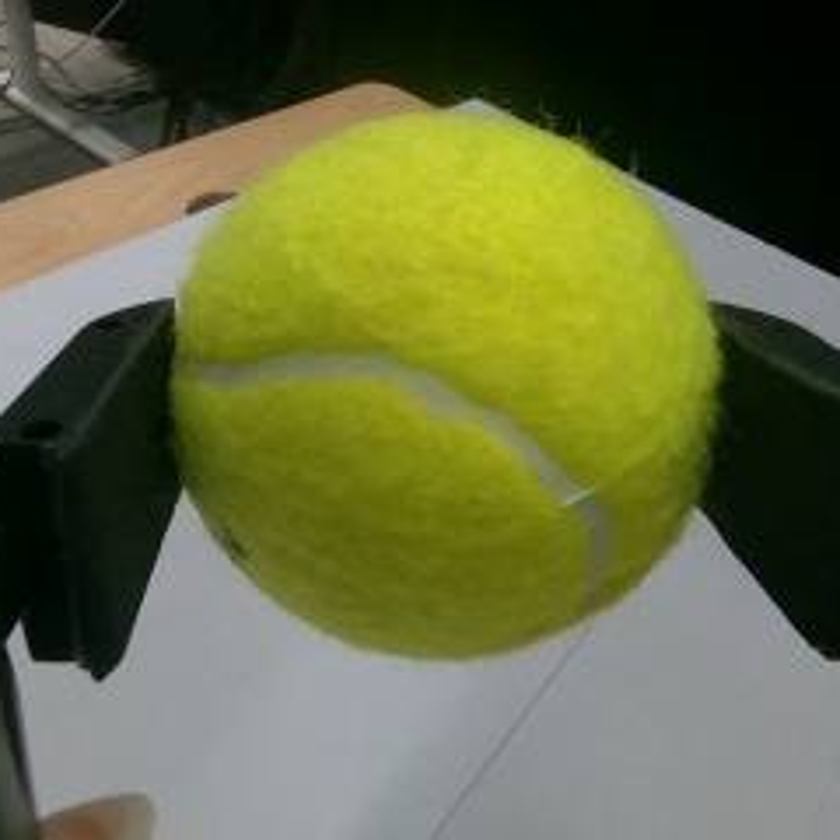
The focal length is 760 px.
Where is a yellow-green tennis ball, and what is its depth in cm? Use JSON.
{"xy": [449, 358], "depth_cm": 7.8}
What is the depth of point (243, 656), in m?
0.252
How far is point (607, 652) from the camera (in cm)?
27.7
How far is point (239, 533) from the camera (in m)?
0.094
